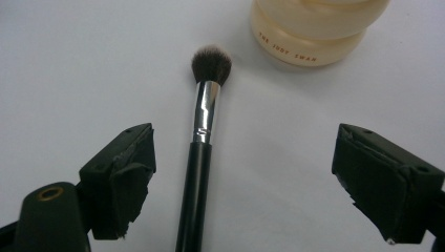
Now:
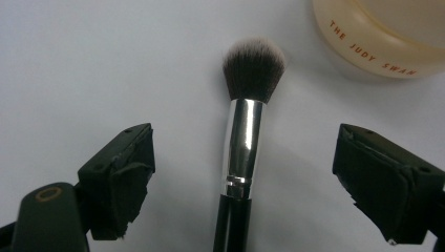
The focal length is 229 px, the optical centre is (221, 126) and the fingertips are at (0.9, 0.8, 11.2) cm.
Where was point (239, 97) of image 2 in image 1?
[202, 80]
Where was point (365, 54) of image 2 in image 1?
[287, 52]
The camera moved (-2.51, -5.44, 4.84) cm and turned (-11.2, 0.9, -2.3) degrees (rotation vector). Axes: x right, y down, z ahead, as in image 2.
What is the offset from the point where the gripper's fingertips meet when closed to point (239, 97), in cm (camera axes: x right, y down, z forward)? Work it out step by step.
Match in image 1: (202, 80)
Lens distortion: small
Without the rotation = (202, 80) rotated by (11.2, -0.9, 2.3) degrees = (200, 30)
Parallax in y = 30 - 97 = -67 px
Pixels from centre = 30 - 126 = -96 px
Depth = (focal length * move down - pixels from centre * move ahead) / parallax = (229 * (-5.44) - (-96) * 4.84) / (-67) = (-1245.76 - (-464.64)) / (-67) = -781.12 / (-67) = 11.7 cm
Right of the camera = (x - centre x) * depth / focal length = (239 - 221) * 11.7 / 229 = 0.9 cm
Down from the camera = (y - centre y) * depth / focal length = (97 - 126) * 11.7 / 229 = -1.5 cm
Offset = (right, down, depth) - fingertips = (0.9, -1.5, 11.7) - (0.9, 0.8, 11.2) = (0.0, -2.3, 0.5) cm
Between the fingers? no
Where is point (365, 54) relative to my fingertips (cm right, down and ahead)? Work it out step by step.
Match in image 1: (287, 52)
Lens distortion: small
Without the rotation = (287, 52) rotated by (11.2, -0.9, 2.3) degrees = (293, 2)
Parallax in x = 293 - 365 = -72 px
Pixels from centre = 293 - 221 = 72 px
Depth = (focal length * move right - pixels from centre * move ahead) / parallax = (229 * (-2.51) - 72 * 4.84) / (-72) = (-574.79 - 348.48) / (-72) = -923.27 / (-72) = 12.8 cm
Right of the camera: about 8.2 cm
Down from the camera: about -4.1 cm
Offset = (right, down, depth) - fingertips = (8.2, -4.1, 12.8) - (0.9, 0.8, 11.2) = (7.3, -4.9, 1.6) cm
Between the fingers? no
